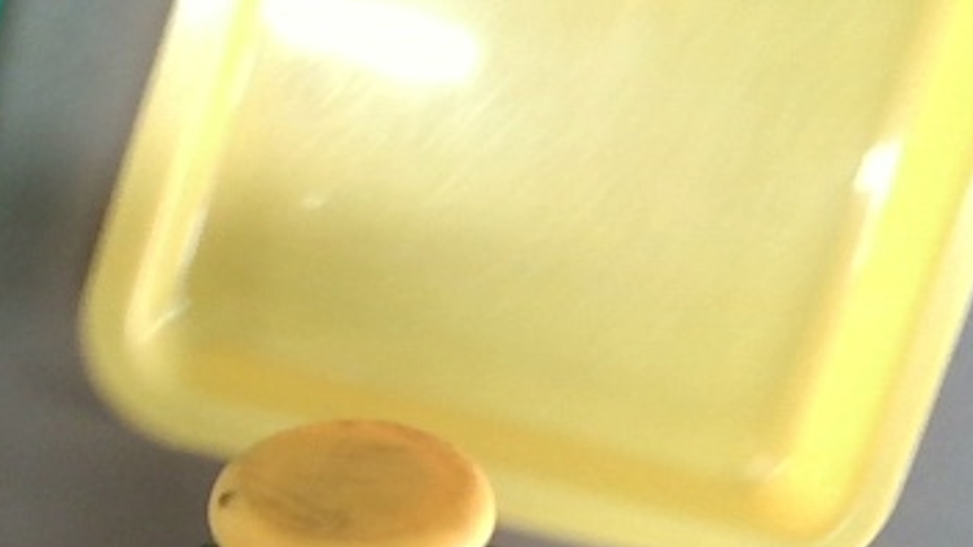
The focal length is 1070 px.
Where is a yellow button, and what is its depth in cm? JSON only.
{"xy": [349, 512], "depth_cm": 13.9}
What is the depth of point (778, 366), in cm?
36.7
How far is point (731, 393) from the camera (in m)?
0.365
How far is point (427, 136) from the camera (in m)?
0.330
